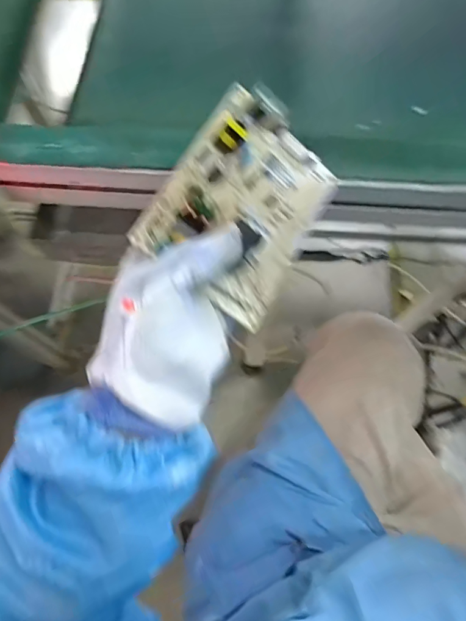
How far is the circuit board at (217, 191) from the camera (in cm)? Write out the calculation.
Edges: (266, 87), (150, 255)
Actual size ≈ 13.6 cm
Apparent size = sqrt((266 - 150)^2 + (255 - 87)^2) = 204 px
Focal length ≈ 430 px
Distance from the camera = focal length * actual size / apparent size = 430 * 13.6 / 204 = 28.7 cm
